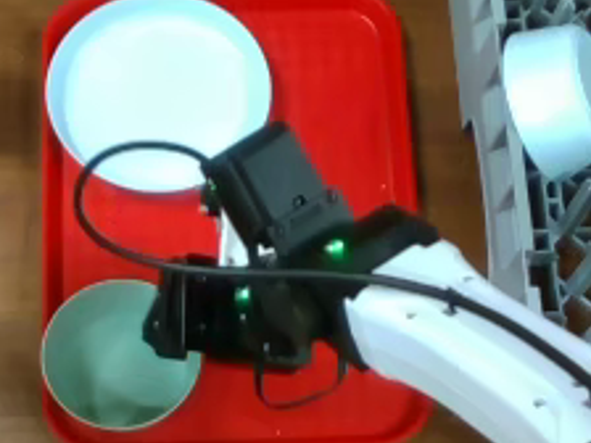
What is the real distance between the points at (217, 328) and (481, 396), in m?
0.268
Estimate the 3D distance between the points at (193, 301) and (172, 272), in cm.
3.1
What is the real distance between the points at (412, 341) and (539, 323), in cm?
6.4
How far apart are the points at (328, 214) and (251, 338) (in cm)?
11.7
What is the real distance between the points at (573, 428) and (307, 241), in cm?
23.7
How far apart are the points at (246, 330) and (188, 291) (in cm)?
4.7
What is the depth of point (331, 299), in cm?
62.9
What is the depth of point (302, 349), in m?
0.817
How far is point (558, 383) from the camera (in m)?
0.513
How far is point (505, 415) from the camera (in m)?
0.538
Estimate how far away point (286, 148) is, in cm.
68.1
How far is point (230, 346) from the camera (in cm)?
79.0
